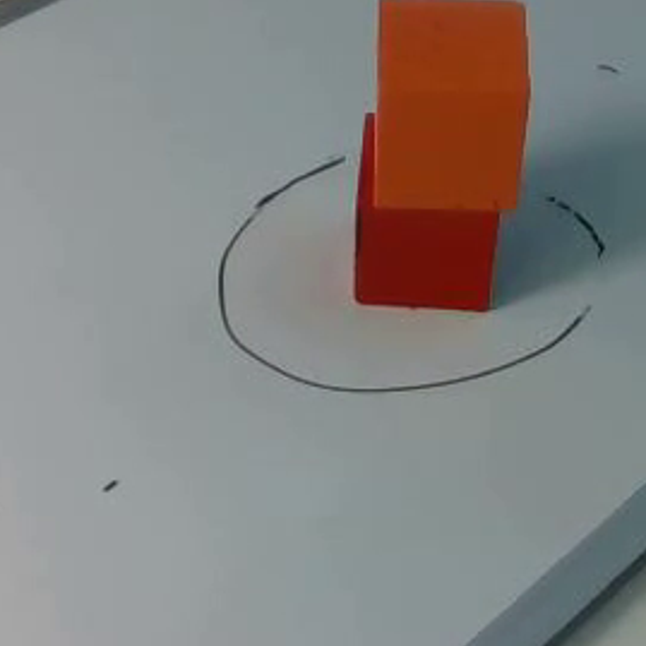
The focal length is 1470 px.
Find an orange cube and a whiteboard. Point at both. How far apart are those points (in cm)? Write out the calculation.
Orange cube: pixel (452, 58), depth ≈ 47.9 cm
Whiteboard: pixel (80, 563), depth ≈ 46.6 cm
Gap in the image plane ≈ 20.1 cm
Depth gap = 47.9 - 46.6 = 1.3 cm
Total distance = √(gap in the image plane² + depth gap²) = √(20.1² + 1.3²) = 20.1 cm
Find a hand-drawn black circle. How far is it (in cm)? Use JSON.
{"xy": [330, 387], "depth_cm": 51.8}
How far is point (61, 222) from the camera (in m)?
0.571
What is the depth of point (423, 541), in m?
0.477
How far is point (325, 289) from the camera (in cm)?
55.0
